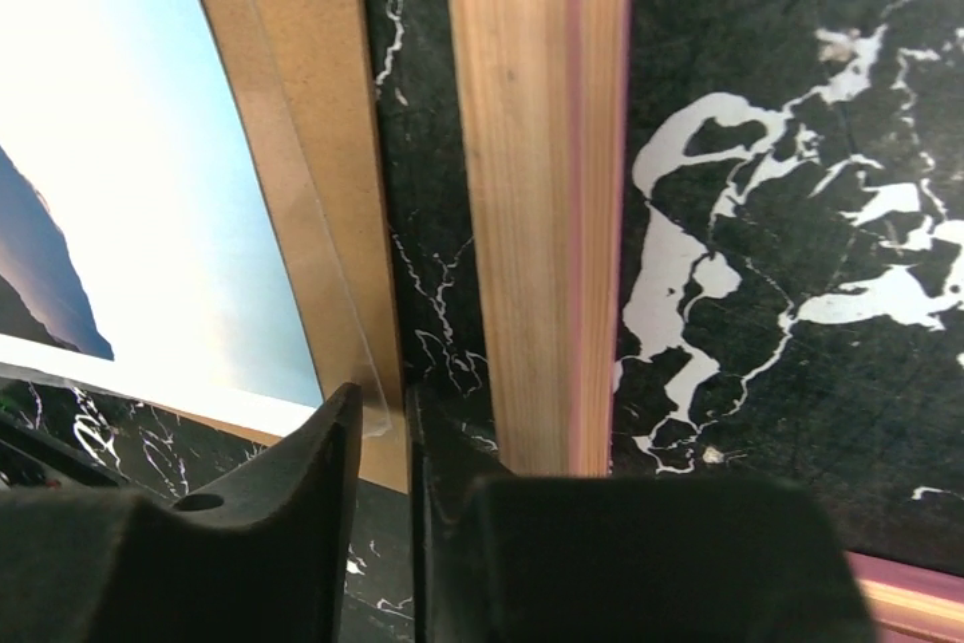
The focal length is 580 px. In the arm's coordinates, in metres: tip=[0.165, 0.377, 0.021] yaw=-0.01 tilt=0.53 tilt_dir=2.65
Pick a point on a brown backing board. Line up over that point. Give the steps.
Brown backing board: pixel (541, 50)
Where the gripper would land: (387, 387)
Offset right in the picture ≈ 0.031 m
Offset up in the picture ≈ 0.085 m
Picture right, in the arm's axes = (cos(yaw), sin(yaw)) = (cos(-0.01), sin(-0.01)) = (1.000, -0.010)
Picture up, in the arm's axes = (-sin(yaw), cos(yaw)) = (0.010, 1.000)
Move = offset right × picture right + offset up × picture up = 0.031 × (1.000, -0.010) + 0.085 × (0.010, 1.000) = (0.032, 0.085) m
Target = tip + move = (0.165, 0.377) + (0.032, 0.085) = (0.197, 0.462) m
Distance to move = √(0.032² + 0.085²) = 0.091 m
Lined up to begin with (within 0.02 m)? 0.091 ≥ 0.02, so no
